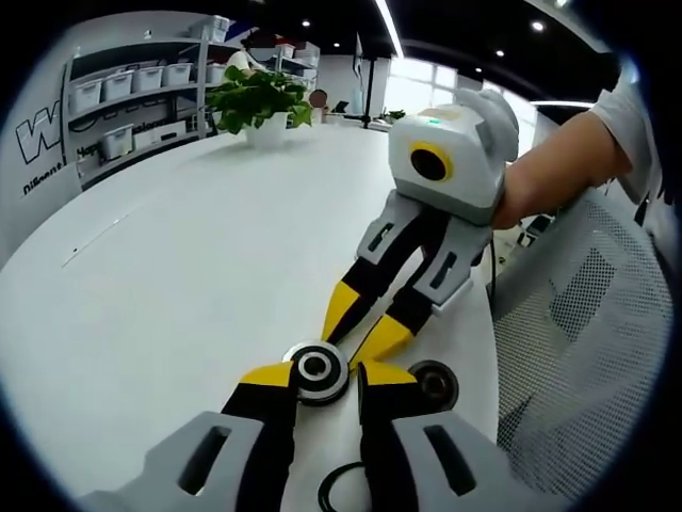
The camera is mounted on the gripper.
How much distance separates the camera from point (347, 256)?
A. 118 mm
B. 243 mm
B. 243 mm
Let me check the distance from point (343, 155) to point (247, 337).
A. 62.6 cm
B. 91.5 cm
A. 62.6 cm
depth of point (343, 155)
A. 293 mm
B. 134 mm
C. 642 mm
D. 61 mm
C. 642 mm
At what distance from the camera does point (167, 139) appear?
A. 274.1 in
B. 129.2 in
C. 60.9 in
C. 60.9 in
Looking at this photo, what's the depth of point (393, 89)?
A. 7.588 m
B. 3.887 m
B. 3.887 m
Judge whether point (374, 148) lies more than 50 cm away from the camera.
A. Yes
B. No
A. Yes
